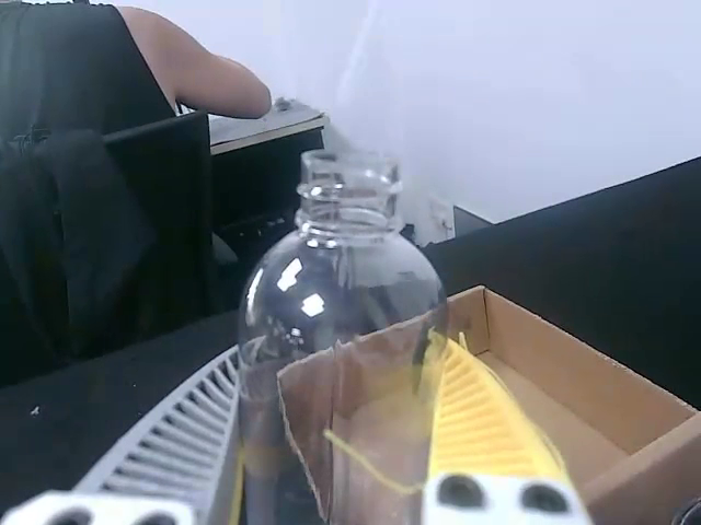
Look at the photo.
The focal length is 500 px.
Depth-wise, the cardboard box @ (548, 373) exceeds the bottle @ (341, 329) by 199mm.
Seen from the camera, the spot at (230, 392) lies at a depth of 102mm.
The spot at (374, 234) is at a depth of 98mm.
Of the spot at (188, 150) and the spot at (250, 143), the shallower in depth is the spot at (188, 150).
Between the spot at (306, 401) and the spot at (553, 376), the one closer to the camera is the spot at (306, 401).
The estimated depth of the spot at (62, 24) from the camera is 662mm.
The distance of the cardboard box @ (548, 373) from the spot at (553, 376) is about 4mm.
